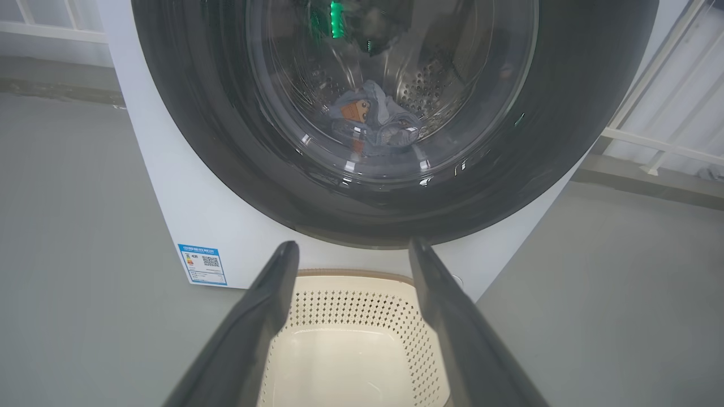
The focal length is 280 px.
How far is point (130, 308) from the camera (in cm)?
46.1
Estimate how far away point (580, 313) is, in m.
0.64
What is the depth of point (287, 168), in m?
0.33
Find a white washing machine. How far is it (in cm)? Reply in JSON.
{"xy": [410, 156], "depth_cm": 38.4}
